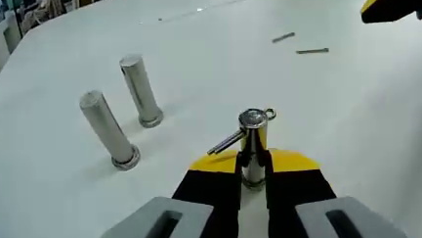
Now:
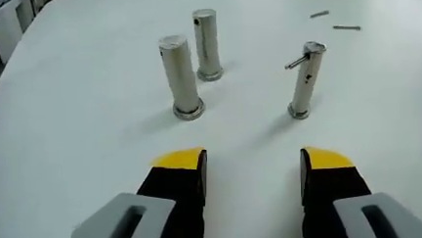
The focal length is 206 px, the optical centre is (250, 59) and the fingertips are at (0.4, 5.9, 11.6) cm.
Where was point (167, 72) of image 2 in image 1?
[95, 127]
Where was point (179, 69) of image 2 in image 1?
[104, 123]
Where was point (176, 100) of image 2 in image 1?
[110, 151]
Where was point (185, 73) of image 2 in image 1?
[111, 127]
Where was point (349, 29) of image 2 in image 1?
[314, 53]
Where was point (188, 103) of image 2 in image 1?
[121, 154]
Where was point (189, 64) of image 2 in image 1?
[112, 118]
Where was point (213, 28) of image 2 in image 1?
[143, 76]
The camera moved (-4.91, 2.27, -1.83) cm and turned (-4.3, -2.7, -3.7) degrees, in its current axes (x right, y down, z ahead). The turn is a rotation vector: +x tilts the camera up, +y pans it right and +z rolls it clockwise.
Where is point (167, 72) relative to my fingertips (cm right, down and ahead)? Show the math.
Match in image 1: (95, 127)
Lens distortion: too large to triangulate
Depth by eye ~ 13.4 cm
Right of the camera ~ -5.7 cm
Down from the camera ~ 1.0 cm
From the fingertips = (right, down, depth) - fingertips = (-5.7, 1.0, 13.4) - (0.4, 5.9, 11.6) = (-6.1, -4.9, 1.8) cm
Between the fingers? no
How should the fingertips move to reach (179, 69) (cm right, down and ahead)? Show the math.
Match in image 1: (104, 123)
Lens distortion: too large to triangulate
Depth by eye ~ 13.2 cm
Right of the camera ~ -4.7 cm
Down from the camera ~ 0.7 cm
From the fingertips = (right, down, depth) - fingertips = (-4.7, 0.7, 13.2) - (0.4, 5.9, 11.6) = (-5.1, -5.2, 1.6) cm
Between the fingers? no
